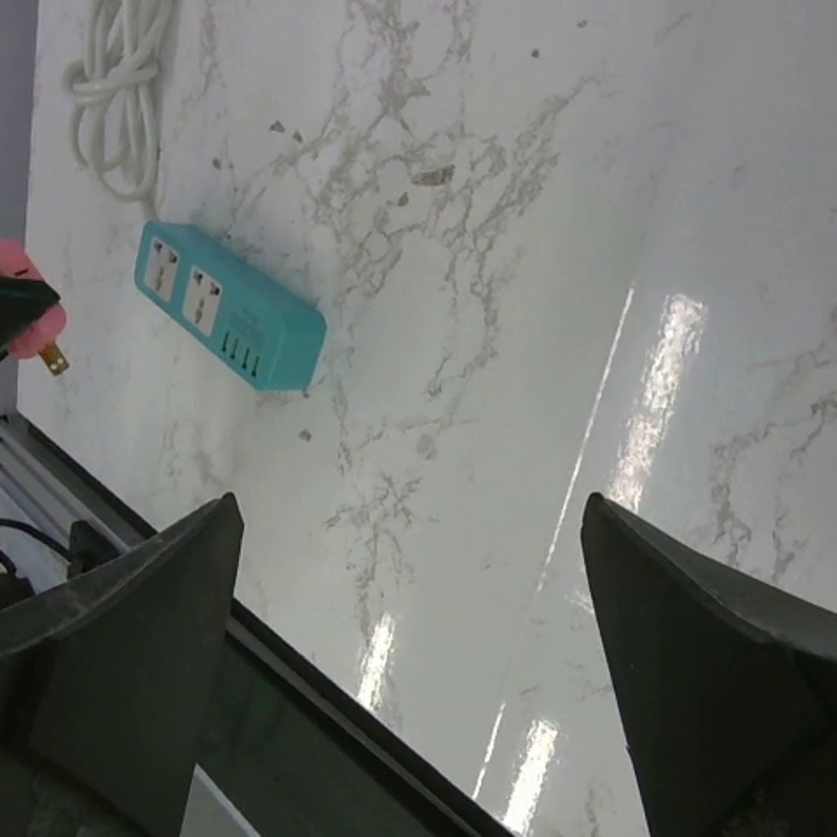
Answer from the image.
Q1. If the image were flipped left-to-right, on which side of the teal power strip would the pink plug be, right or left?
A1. right

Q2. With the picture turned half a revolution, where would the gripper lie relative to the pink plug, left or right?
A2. left

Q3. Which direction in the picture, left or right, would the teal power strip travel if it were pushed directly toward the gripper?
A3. right

